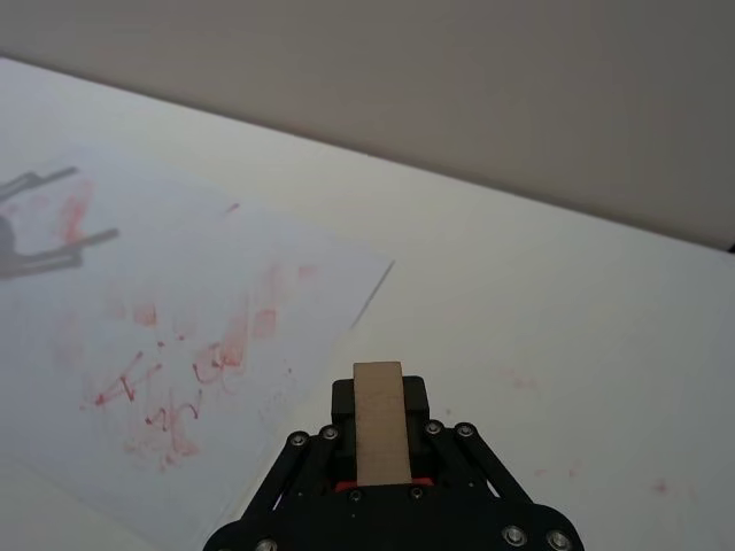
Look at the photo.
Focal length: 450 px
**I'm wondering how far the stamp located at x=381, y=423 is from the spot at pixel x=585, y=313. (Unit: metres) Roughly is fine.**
~0.21 metres

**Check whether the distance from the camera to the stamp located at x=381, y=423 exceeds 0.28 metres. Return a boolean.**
False

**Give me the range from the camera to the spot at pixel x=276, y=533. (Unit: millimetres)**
99 millimetres.

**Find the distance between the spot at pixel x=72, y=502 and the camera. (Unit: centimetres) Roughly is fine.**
I'd say 22 centimetres.

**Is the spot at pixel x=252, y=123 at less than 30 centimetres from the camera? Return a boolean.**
False

